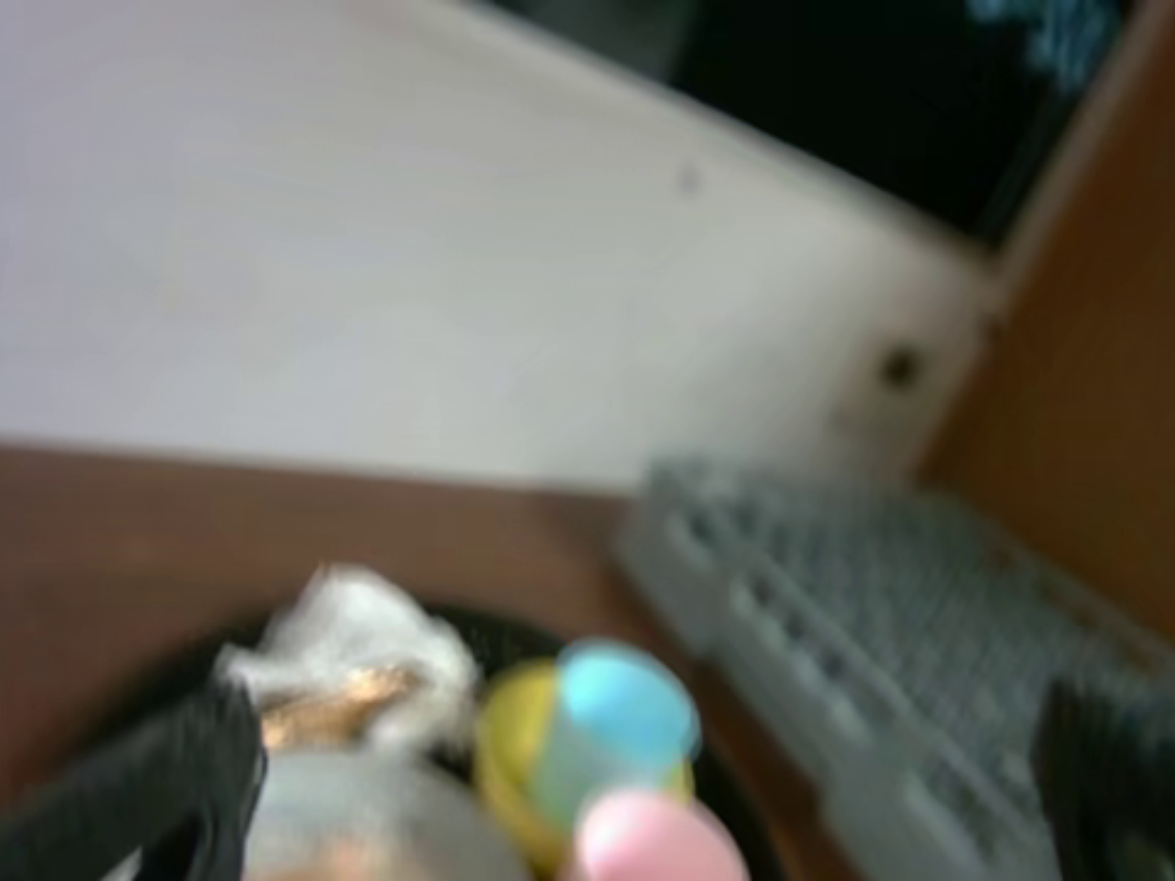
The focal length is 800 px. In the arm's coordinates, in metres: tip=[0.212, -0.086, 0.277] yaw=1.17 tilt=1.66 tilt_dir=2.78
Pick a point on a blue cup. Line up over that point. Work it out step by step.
Blue cup: at (627, 750)
Where the gripper would land: below the picture
Offset right in the picture ≈ 0.070 m
Offset up in the picture ≈ 0.235 m
Picture right, in the arm's axes = (cos(yaw), sin(yaw)) = (cos(1.17), sin(1.17)) = (0.390, 0.921)
Picture up, in the arm's axes = (-sin(yaw), cos(yaw)) = (-0.921, 0.390)
Move = offset right × picture right + offset up × picture up = 0.070 × (0.390, 0.921) + 0.235 × (-0.921, 0.390) = (-0.189, 0.156) m
Target = tip + move = (0.212, -0.086) + (-0.189, 0.156) = (0.023, 0.070) m
Distance to move = √((-0.189)² + 0.156²) = 0.245 m
Lined up to begin with (within 0.02 m)? 0.245 ≥ 0.02, so no
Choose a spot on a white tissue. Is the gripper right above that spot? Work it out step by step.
White tissue: at (353, 625)
Where the gripper would land: below the picture
Offset right in the picture ≈ -0.087 m
Offset up in the picture ≈ 0.320 m
Picture right, in the arm's axes = (cos(yaw), sin(yaw)) = (cos(1.17), sin(1.17)) = (0.390, 0.921)
Picture up, in the arm's axes = (-sin(yaw), cos(yaw)) = (-0.921, 0.390)
Move = offset right × picture right + offset up × picture up = -0.087 × (0.390, 0.921) + 0.320 × (-0.921, 0.390) = (-0.329, 0.045) m
Target = tip + move = (0.212, -0.086) + (-0.329, 0.045) = (-0.117, -0.041) m
Distance to move = √((-0.329)² + 0.045²) = 0.332 m
Lined up (within 0.02 m)? 0.332 ≥ 0.02, so no
